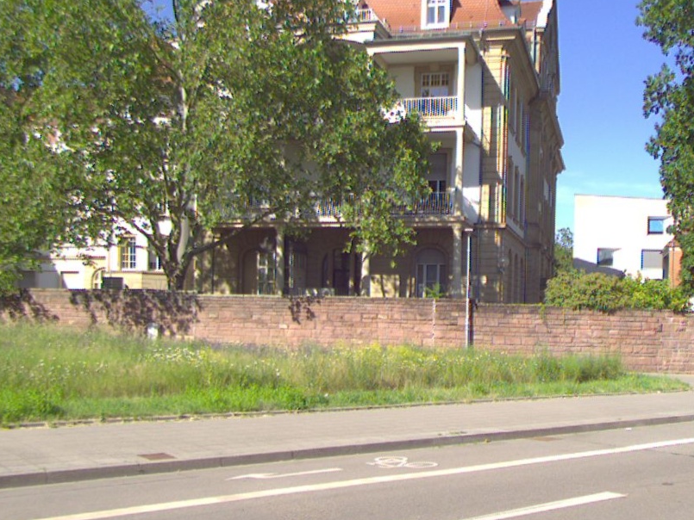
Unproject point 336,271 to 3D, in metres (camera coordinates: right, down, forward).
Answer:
(-0.53, 0.68, 47.69)

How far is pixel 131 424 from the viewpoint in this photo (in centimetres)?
1181

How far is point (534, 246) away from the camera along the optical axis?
2071 inches

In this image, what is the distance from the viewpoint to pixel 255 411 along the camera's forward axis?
1351cm

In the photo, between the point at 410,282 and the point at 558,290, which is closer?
the point at 558,290

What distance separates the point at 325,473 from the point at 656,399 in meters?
11.3

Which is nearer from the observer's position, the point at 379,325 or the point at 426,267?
the point at 379,325

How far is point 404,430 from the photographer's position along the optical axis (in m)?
12.2

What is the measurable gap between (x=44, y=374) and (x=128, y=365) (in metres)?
1.79

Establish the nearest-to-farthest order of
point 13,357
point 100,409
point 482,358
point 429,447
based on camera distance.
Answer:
point 429,447
point 100,409
point 13,357
point 482,358

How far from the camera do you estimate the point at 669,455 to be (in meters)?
11.0

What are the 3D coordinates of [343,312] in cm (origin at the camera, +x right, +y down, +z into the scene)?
(-9, 183, 3074)

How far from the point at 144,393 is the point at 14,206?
789 inches

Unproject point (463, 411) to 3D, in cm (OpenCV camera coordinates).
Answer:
(204, 255, 1472)

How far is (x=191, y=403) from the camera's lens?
13241 mm

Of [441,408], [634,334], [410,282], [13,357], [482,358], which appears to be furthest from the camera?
[410,282]

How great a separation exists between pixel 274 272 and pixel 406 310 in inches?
551

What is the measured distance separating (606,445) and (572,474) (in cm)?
283

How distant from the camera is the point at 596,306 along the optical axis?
97.4ft

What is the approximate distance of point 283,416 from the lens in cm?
1329

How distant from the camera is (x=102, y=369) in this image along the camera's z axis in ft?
48.0

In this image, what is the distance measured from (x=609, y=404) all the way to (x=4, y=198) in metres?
20.8

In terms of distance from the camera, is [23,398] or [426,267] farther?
[426,267]
